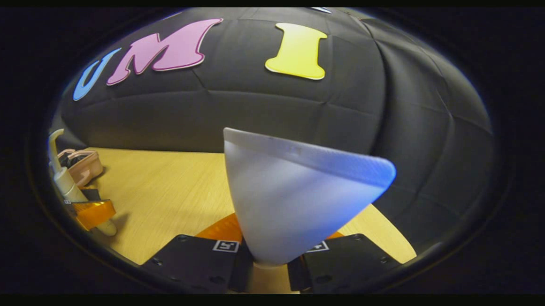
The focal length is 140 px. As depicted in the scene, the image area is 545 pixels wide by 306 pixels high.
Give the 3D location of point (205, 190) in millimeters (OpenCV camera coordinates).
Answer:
(-135, 85, 254)

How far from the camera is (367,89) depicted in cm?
36.0

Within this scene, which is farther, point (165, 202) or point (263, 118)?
point (263, 118)

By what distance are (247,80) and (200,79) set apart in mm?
129

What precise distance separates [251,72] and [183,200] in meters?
0.367

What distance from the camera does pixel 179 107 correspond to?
0.313 metres

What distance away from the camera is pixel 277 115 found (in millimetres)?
379

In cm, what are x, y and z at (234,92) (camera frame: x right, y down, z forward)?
(-9.5, -18.1, 32.5)

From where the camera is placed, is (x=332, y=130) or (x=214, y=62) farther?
(x=332, y=130)

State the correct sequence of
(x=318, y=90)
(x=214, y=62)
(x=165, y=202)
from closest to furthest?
(x=165, y=202) < (x=214, y=62) < (x=318, y=90)

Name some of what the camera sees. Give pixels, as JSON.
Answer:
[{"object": "white tube", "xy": [292, 198]}]

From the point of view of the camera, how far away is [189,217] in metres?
0.177

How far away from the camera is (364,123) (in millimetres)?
427

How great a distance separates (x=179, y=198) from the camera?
0.698 ft

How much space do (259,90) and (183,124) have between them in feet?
0.789

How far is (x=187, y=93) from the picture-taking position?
0.297 metres

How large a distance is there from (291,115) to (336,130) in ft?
0.555

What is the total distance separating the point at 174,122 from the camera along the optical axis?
13.15 inches
